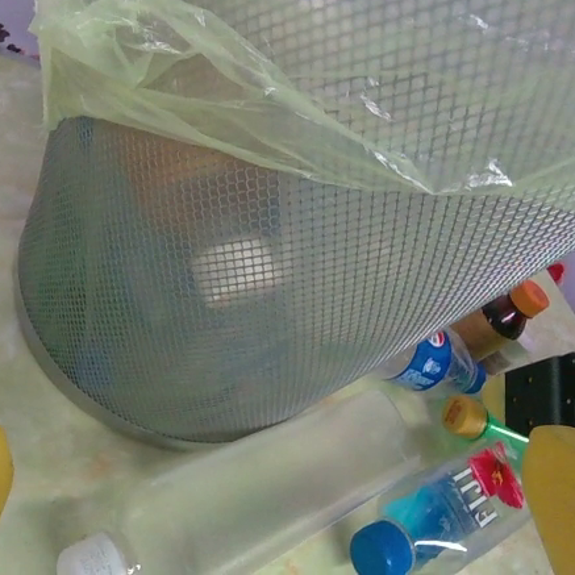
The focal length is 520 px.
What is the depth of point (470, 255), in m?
0.163
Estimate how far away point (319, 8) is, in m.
0.104
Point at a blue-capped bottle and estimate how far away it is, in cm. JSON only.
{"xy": [438, 363], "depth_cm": 38.6}
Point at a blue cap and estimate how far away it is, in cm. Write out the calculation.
Position in the image: (380, 545)
Edge pixels: (350, 547), (412, 547)
Size in the image = 412 − 350 = 62 px
Physical size ≈ 3.3 cm
Depth = focal length × physical size / size in the image = 520 × 3.3 / 62 = 27.7 cm
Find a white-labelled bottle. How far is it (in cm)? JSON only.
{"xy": [225, 512], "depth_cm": 23.4}
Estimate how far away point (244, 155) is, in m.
0.142
